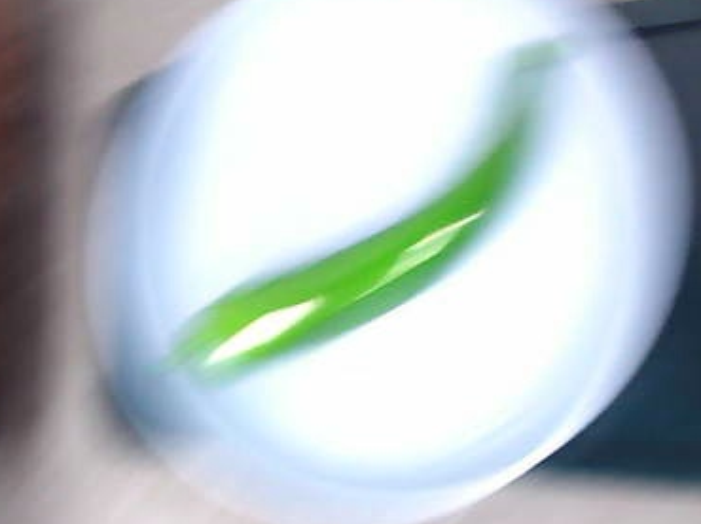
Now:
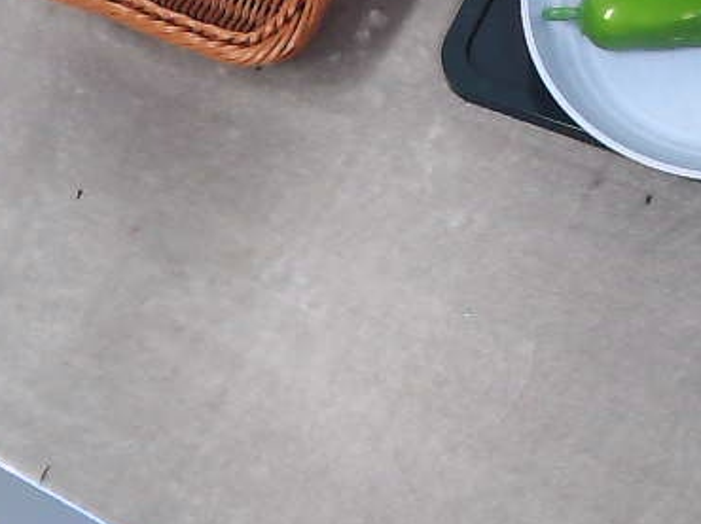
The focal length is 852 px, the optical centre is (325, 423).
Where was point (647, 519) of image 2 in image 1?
out of view
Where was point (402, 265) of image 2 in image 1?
out of view
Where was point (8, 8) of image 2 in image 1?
out of view
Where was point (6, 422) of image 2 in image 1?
out of view
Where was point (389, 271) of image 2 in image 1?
out of view
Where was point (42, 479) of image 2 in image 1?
out of view
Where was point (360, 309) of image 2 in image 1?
out of view
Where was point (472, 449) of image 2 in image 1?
out of view
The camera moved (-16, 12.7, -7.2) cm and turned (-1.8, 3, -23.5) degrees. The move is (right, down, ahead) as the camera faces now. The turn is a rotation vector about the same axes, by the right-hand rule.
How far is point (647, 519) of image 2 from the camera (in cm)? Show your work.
Same point in image 1: out of view, so can't triangulate
Depth by eye ≈ 36.4 cm
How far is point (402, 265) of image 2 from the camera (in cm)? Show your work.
Same point in image 1: out of view, so can't triangulate
Depth by eye ≈ 41.8 cm
